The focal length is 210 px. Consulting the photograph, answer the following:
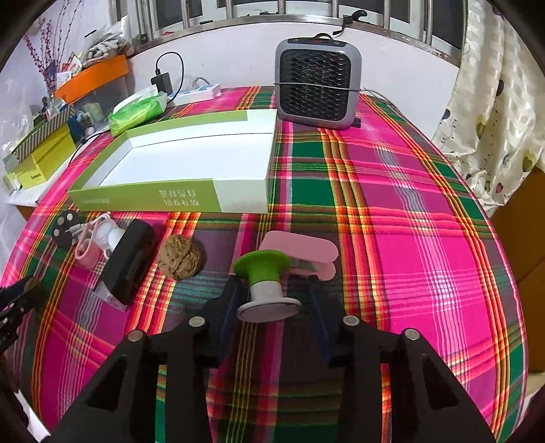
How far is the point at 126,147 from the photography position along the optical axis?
255 mm

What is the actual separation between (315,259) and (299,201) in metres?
0.072

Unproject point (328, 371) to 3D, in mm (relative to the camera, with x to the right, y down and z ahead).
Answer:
(32, 78, 92)

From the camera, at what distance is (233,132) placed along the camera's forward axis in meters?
0.251

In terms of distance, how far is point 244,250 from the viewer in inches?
5.73

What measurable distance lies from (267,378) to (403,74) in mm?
684

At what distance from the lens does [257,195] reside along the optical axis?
0.148 meters

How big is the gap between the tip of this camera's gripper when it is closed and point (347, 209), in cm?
9.0

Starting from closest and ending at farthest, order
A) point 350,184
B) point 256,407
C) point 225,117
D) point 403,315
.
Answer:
point 256,407 → point 403,315 → point 350,184 → point 225,117

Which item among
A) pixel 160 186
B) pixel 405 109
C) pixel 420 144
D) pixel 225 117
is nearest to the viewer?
pixel 160 186

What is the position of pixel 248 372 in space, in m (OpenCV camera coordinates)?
(-0.012, 0.078, 0.094)

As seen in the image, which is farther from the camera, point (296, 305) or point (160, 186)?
point (160, 186)

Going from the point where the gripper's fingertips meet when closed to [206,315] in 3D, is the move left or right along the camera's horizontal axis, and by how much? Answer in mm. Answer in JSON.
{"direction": "left", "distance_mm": 29}

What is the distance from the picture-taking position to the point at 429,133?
1.579ft

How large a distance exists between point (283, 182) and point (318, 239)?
0.086 metres

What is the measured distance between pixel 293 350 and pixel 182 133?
0.937 ft

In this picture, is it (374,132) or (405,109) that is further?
(405,109)

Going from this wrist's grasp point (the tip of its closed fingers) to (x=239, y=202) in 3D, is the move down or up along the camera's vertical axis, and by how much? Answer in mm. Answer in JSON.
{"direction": "up", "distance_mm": 56}

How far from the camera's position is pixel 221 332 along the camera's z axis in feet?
0.240

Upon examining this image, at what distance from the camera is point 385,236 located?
0.483 feet

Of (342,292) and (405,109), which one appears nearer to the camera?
(342,292)

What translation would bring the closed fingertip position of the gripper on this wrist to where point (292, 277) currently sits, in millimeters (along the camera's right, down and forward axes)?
(12, -5, 3)

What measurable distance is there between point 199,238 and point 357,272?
0.117m

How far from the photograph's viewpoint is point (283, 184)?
0.621ft

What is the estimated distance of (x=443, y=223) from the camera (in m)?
0.152

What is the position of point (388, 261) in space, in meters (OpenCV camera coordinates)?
(0.085, 0.024, 0.134)
